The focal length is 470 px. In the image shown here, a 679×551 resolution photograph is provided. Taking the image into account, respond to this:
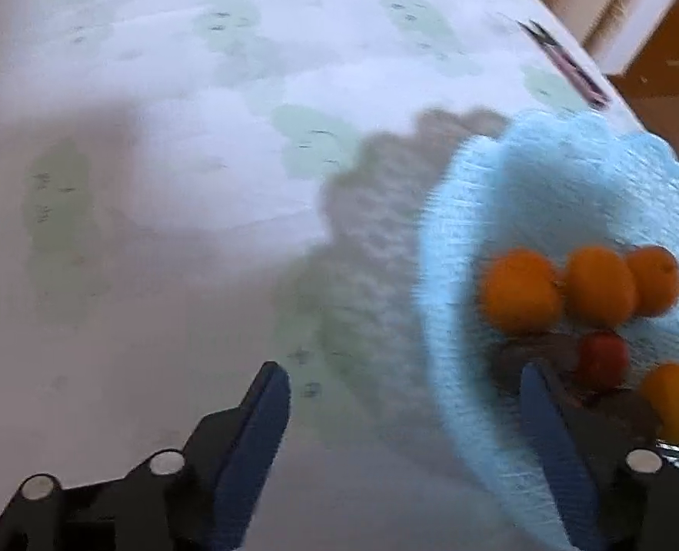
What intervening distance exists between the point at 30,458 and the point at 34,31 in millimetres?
295

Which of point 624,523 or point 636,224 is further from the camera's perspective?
point 636,224

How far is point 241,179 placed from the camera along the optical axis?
0.23m

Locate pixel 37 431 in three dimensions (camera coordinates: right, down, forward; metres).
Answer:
(-0.137, 0.070, 0.172)

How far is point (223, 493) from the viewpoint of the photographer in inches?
2.97

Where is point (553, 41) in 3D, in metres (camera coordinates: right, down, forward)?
(0.169, -0.190, 0.320)

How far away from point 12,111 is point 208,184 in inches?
6.24

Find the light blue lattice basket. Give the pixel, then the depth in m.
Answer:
(641,179), 0.218 m

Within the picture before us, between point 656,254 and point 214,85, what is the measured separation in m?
0.26

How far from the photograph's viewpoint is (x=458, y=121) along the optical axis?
0.874ft

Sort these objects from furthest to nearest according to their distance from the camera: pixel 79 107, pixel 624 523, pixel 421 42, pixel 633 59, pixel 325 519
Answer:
pixel 633 59 → pixel 421 42 → pixel 79 107 → pixel 325 519 → pixel 624 523

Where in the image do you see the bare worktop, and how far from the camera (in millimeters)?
[118, 217], 218 millimeters

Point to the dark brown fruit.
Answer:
(530, 356)

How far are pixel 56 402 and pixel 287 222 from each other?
0.14 meters

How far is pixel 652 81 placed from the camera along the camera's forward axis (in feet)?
4.42

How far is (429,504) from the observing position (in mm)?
179

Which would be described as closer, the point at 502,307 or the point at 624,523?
the point at 624,523

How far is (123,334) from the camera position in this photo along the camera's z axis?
19.6 centimetres

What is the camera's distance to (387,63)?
28.1 centimetres

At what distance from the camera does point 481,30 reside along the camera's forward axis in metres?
0.31
